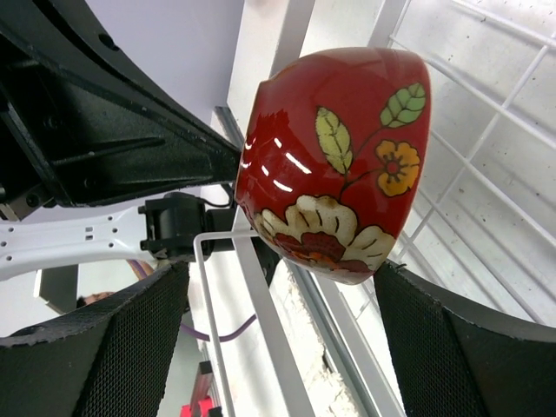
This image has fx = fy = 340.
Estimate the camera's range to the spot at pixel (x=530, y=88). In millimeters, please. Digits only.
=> 164
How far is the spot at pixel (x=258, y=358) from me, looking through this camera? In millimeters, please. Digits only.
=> 519
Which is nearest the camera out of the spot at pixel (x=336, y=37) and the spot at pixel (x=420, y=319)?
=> spot at pixel (x=420, y=319)
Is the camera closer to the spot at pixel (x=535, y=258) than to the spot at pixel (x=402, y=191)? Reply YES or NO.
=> NO.
